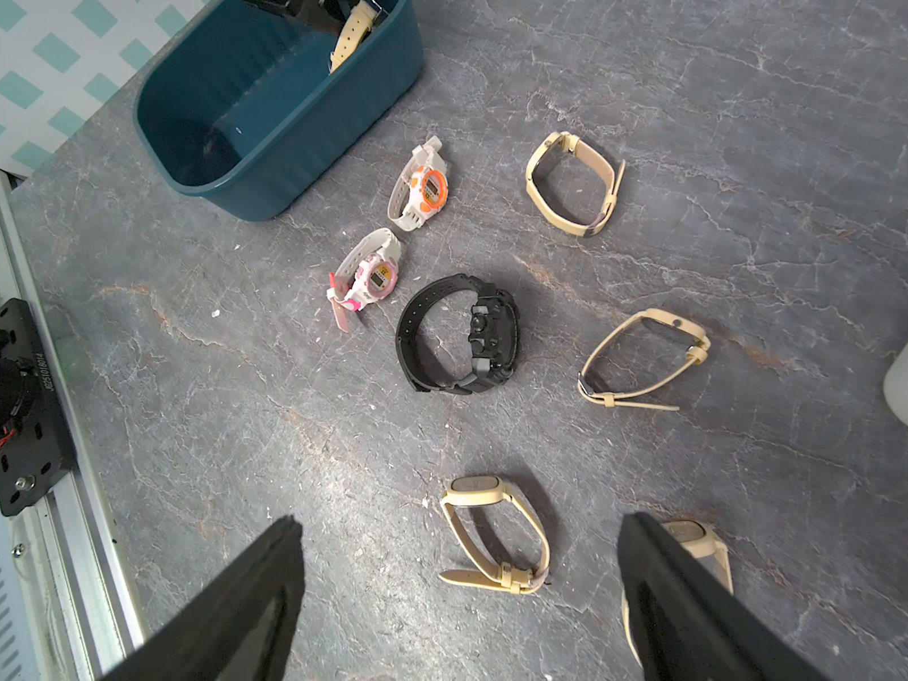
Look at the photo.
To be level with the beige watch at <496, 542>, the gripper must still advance 9.4 centimetres.
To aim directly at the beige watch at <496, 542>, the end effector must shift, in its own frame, down.
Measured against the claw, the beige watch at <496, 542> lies right.
